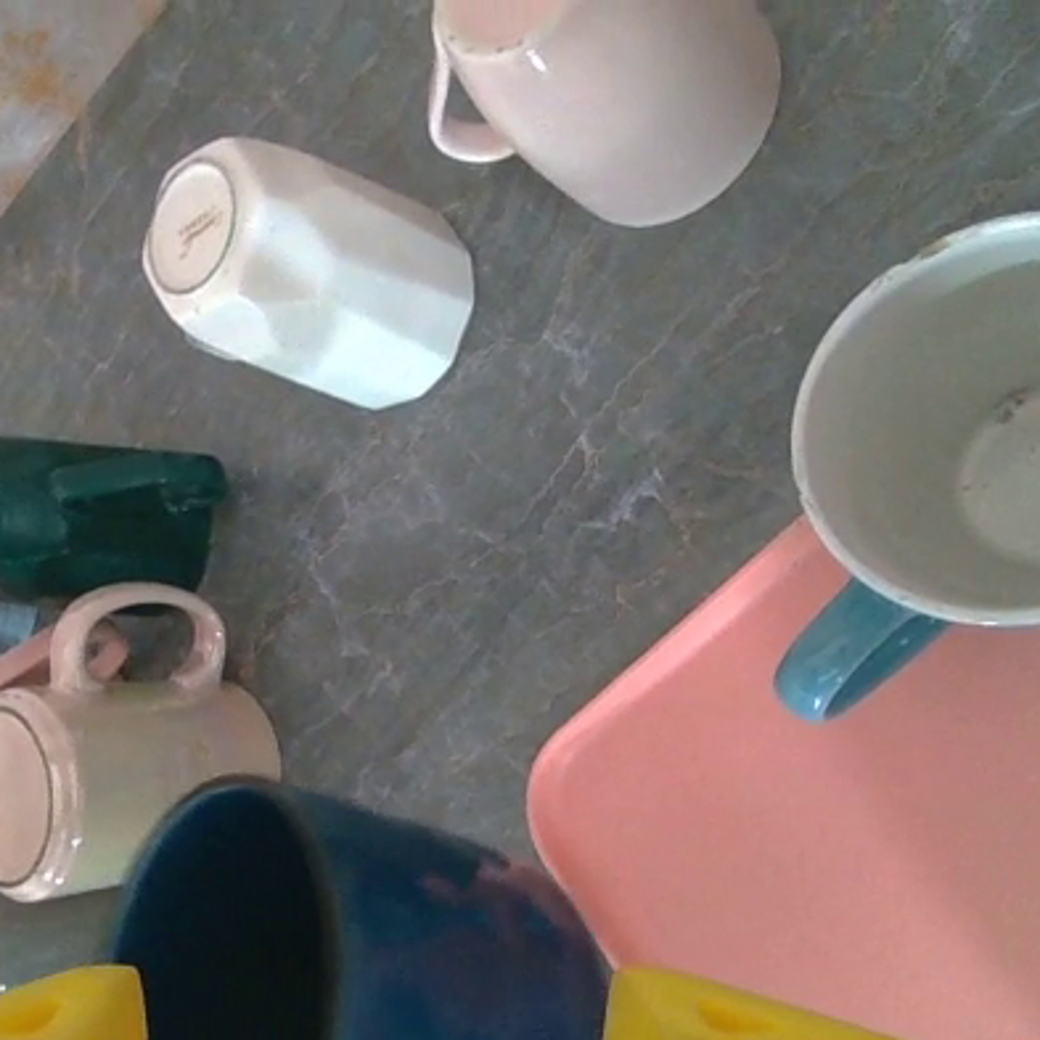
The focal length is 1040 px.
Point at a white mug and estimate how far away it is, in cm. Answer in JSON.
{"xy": [1001, 430], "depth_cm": 28.7}
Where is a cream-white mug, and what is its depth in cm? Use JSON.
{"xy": [72, 766], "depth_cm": 39.0}
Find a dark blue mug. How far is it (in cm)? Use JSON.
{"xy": [377, 991], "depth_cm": 18.0}
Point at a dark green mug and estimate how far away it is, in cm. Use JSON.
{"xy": [30, 517], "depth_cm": 43.6}
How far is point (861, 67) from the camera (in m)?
0.321
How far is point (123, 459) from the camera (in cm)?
44.9
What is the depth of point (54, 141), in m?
0.602
